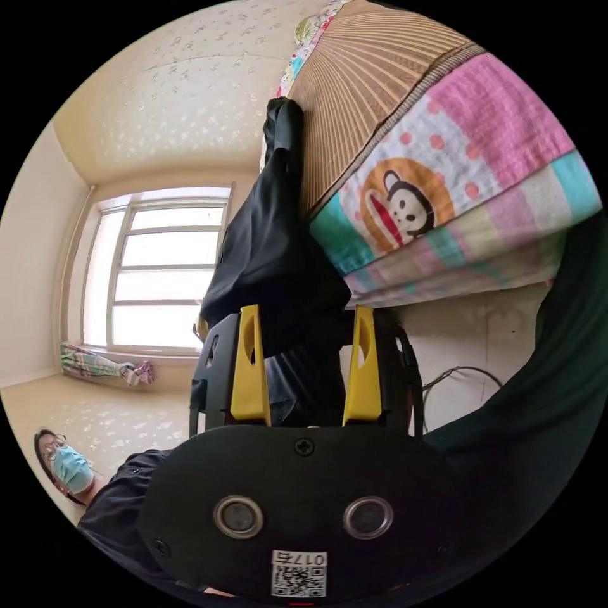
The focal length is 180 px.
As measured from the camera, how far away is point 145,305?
54.86 inches

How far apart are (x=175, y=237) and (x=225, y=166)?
0.954 metres

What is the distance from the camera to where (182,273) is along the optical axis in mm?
1533

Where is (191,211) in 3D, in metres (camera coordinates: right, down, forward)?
(-1.252, -1.108, 1.599)

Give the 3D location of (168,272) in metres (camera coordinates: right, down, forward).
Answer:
(-1.367, -0.383, 1.482)

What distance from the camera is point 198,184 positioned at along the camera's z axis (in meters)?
1.427

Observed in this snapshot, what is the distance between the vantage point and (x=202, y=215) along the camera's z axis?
1.647 metres

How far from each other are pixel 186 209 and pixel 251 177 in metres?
0.821

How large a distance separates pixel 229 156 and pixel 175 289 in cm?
149.8

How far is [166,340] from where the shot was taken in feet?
4.785

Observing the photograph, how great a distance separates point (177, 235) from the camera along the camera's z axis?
1.518 metres

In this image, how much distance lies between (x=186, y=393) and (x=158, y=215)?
1934 mm

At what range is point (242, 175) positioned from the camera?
5.094 feet

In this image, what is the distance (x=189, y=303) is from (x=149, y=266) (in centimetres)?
62.2

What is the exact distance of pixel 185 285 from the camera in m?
1.540

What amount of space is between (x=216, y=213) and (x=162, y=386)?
6.234 feet

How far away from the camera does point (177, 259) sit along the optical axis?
4.972ft

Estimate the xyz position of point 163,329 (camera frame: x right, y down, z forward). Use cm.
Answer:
(-139.9, 20.2, 145.5)
